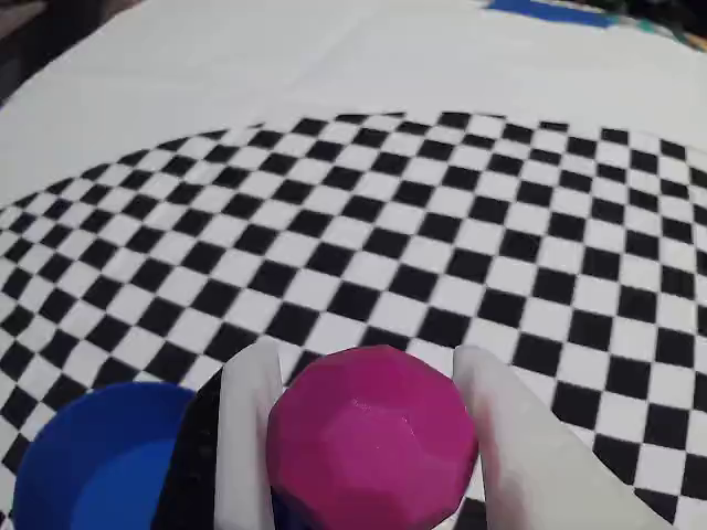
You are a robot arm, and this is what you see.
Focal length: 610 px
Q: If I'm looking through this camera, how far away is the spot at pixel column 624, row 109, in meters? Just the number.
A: 0.388
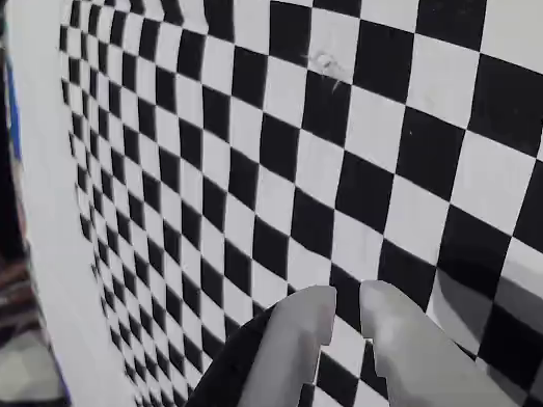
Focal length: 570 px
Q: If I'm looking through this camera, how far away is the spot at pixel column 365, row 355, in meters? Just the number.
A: 0.189
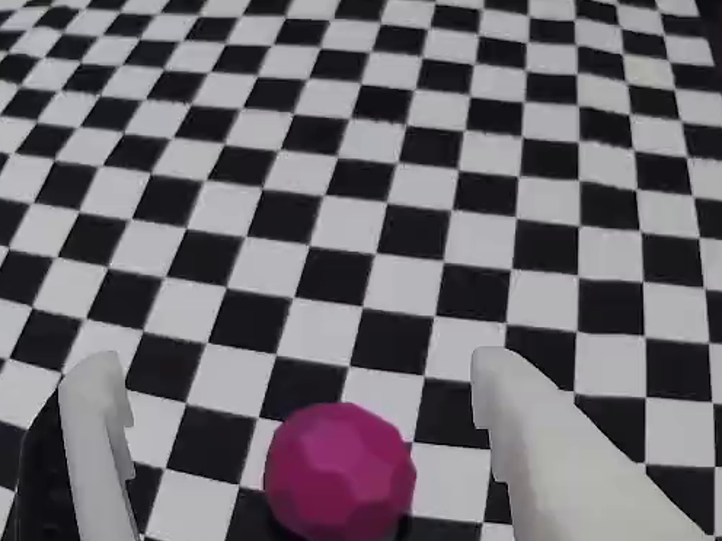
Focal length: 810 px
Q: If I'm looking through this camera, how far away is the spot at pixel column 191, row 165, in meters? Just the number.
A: 0.262
